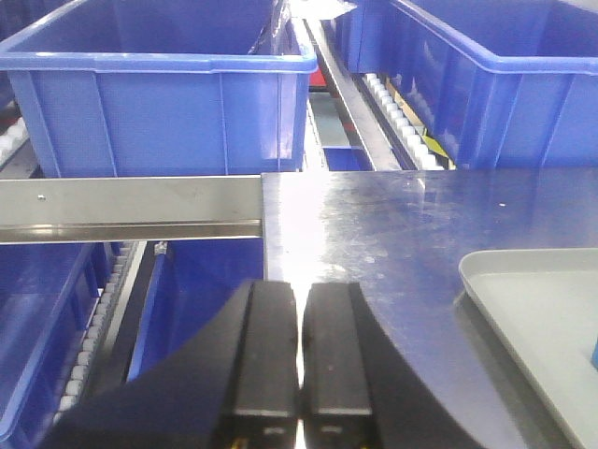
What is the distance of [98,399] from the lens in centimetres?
6.8

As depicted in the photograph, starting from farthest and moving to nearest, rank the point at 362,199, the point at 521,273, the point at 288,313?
the point at 362,199, the point at 521,273, the point at 288,313

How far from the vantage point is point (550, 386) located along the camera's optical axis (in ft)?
0.896

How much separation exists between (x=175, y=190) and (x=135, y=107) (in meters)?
0.119

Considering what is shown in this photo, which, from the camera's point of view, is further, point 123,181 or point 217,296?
point 217,296

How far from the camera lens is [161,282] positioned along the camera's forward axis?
103.8 cm

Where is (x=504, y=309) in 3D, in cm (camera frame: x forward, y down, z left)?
(33.8, 7.7, -15.5)

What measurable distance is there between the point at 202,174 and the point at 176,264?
66.7 cm

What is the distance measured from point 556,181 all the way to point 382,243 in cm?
29.5

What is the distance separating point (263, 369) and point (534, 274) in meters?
0.357

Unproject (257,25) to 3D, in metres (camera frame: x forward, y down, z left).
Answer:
(0.937, -0.367, 0.074)

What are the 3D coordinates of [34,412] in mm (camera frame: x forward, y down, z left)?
(821, 374, 469)

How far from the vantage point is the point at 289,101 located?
0.532m

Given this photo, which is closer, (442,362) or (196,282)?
(442,362)

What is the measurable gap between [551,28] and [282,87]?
2.012ft

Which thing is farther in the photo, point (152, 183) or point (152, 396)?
point (152, 183)

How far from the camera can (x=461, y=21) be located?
85.6 cm

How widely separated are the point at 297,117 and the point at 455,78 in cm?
21.2

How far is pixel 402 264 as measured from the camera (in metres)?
0.399

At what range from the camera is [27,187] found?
56.9cm

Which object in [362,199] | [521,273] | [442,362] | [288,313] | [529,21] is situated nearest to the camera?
[288,313]

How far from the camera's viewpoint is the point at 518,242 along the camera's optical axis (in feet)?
1.417

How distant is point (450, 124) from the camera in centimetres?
59.8
